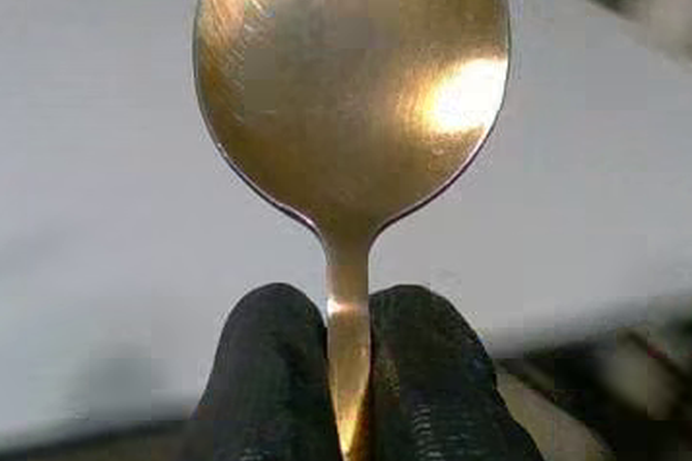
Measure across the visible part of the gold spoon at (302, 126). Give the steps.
Actual size ≈ 4.0 cm
Edge pixels: (195, 88), (455, 181)
Apparent size = √((455 − 195)² + (181 − 88)²) = 276 px
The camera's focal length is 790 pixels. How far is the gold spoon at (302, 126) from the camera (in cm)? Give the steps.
Depth = focal length × actual size / apparent size = 790 × 4.0 / 276 = 11.4 cm
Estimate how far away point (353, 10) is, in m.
0.111
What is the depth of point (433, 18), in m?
0.111
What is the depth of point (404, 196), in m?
0.110
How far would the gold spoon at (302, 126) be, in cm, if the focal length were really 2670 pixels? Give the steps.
Depth = focal length × actual size / apparent size = 2670 × 4.0 / 276 = 38.7 cm
